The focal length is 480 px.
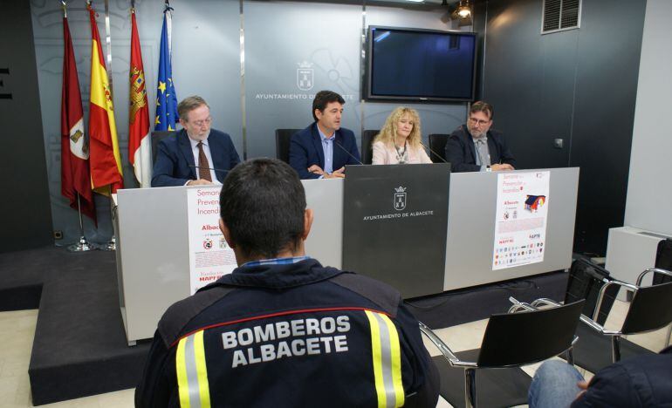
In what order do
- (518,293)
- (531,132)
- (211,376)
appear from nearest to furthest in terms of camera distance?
1. (211,376)
2. (518,293)
3. (531,132)

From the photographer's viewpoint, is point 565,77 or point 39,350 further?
point 565,77

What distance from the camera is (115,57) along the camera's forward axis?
171 inches

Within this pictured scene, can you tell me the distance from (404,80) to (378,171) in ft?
9.61

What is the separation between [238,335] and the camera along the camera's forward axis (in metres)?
0.78

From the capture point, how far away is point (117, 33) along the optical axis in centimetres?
433

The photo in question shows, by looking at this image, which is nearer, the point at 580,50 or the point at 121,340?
the point at 121,340

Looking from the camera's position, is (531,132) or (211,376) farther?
(531,132)

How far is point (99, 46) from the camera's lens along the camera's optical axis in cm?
411

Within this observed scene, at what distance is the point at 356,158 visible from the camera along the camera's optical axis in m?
3.60

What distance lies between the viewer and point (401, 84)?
5.27 m

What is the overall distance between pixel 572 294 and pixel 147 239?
6.51ft

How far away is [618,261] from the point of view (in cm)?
378

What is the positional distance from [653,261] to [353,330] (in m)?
3.52

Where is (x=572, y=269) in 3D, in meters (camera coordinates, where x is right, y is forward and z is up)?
(1.09, 2.22, -0.30)

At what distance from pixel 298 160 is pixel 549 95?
283cm

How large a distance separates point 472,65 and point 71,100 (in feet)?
13.5

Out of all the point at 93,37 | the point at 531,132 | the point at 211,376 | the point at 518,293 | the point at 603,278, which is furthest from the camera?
the point at 531,132

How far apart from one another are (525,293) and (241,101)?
3.16 metres

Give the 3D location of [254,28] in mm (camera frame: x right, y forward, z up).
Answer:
(-803, 4750, 1731)

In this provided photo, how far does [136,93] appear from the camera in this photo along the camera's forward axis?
4246 millimetres

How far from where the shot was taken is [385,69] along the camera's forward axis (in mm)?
5176

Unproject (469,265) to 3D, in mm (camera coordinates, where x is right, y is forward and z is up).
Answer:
(859, 3096, -395)
